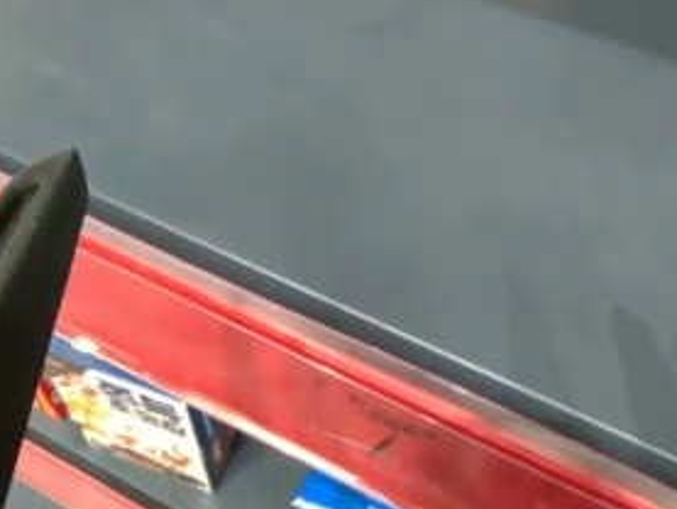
Order the point at (477, 101) and the point at (54, 480) by distance to the camera: which is closest?
the point at (477, 101)
Verify: the point at (35, 196) has smaller depth from the camera than the point at (218, 11).
yes
Is the point at (228, 319) less than 0.1 metres from the camera?
no
Distance from the point at (279, 490) to the point at (91, 23)?
approx. 0.33 metres
